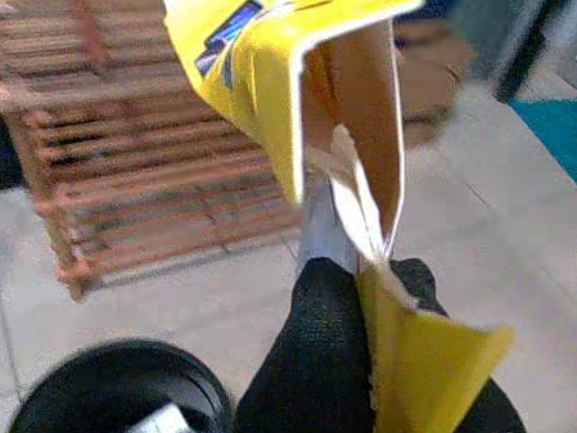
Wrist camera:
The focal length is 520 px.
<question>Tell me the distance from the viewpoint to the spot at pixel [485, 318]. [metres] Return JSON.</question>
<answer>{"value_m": 1.017}</answer>
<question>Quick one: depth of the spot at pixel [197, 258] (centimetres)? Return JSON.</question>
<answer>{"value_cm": 104.4}</answer>
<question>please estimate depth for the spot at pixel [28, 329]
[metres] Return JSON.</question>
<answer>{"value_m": 0.921}</answer>
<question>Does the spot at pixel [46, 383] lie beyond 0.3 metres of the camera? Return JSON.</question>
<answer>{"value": true}</answer>
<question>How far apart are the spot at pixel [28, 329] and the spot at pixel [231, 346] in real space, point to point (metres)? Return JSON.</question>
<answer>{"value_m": 0.350}</answer>
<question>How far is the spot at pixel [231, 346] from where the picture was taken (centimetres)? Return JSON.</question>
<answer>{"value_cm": 93.5}</answer>
